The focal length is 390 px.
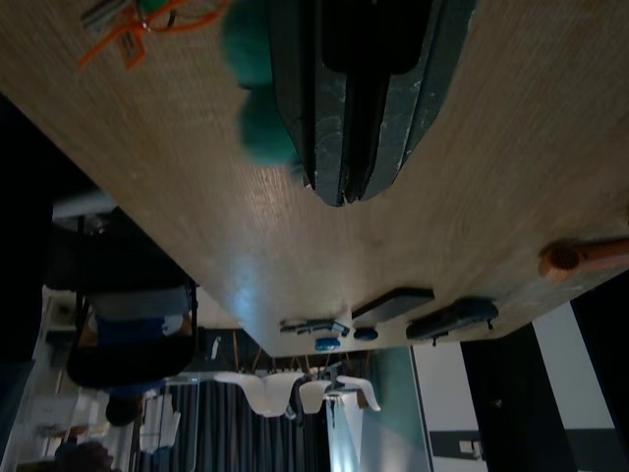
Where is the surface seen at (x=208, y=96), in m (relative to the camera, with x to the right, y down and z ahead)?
(-0.057, -0.079, 0.210)

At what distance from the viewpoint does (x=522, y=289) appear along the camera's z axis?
653 mm

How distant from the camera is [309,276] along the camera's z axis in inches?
20.54

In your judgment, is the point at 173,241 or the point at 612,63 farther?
the point at 173,241

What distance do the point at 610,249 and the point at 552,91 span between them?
0.338 meters

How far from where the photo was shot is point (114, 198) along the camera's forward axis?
0.309 meters

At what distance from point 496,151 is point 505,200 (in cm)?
9.0

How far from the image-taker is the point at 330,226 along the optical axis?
385 mm

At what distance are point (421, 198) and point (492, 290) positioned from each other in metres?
0.371

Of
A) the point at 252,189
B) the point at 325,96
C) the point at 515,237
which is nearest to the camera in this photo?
the point at 325,96

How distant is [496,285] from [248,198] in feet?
1.517

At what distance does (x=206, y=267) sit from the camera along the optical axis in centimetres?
46.7

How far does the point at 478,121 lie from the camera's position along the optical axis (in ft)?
0.827

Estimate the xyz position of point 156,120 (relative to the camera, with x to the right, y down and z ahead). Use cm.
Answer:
(-9.2, -7.1, 22.6)

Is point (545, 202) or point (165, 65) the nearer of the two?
point (165, 65)

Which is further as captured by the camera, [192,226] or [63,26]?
[192,226]

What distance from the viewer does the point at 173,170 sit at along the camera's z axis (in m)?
0.278

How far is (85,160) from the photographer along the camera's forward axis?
25.7 centimetres

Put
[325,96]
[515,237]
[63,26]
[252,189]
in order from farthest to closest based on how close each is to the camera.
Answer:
1. [515,237]
2. [252,189]
3. [63,26]
4. [325,96]

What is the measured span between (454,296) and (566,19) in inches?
20.48

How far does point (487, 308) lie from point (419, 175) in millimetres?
448

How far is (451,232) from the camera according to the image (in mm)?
422

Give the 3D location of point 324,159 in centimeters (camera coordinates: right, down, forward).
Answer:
(0.2, -1.7, 7.9)
